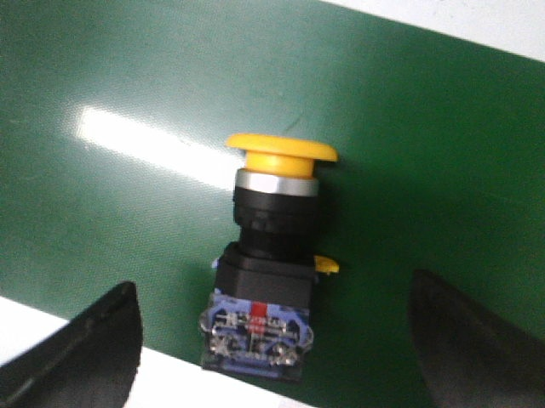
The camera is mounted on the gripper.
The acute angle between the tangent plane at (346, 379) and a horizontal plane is 0 deg.
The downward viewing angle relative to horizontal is 86 deg.
